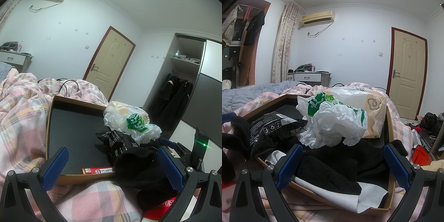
Can you tell how far the spot at pixel column 404, row 117 is from the camera?
Options: 1.92 m | 3.99 m | 0.93 m
1.92 m
For the spot at pixel column 396, row 41 and the spot at pixel column 323, row 169, which is farther from the camera?
Options: the spot at pixel column 323, row 169 | the spot at pixel column 396, row 41
the spot at pixel column 396, row 41
What distance separates the spot at pixel column 415, row 87 from the camera?
Options: 0.43 m | 3.20 m | 1.64 m | 0.84 m
1.64 m
How far does the spot at pixel column 425, row 92 lie from the point of view of this shot?
Options: 2.88 m | 1.56 m
1.56 m
How far away from the viewer does the spot at pixel column 381, row 85 sit?
Options: 1.87 m | 3.21 m
1.87 m
How far away does the spot at pixel column 300, row 31 sit from the point where this was shot?
Options: 1.84 m | 1.02 m
1.84 m
